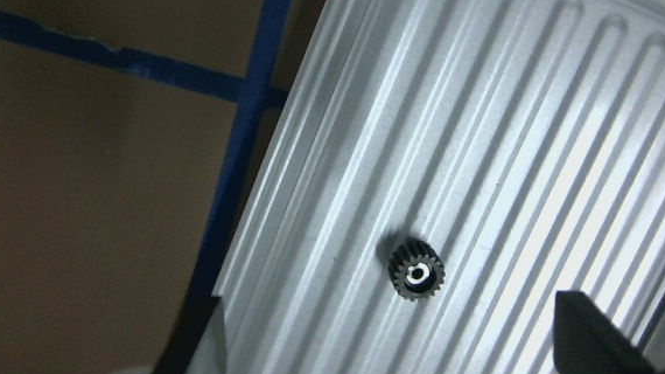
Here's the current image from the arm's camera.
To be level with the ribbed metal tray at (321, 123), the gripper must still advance 58 mm.
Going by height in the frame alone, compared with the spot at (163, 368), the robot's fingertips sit higher.
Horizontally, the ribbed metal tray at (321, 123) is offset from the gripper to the left.
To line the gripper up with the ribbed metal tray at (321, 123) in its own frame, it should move 21 mm to the left and 46 mm up.
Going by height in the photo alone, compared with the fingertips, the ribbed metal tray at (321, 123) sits higher.
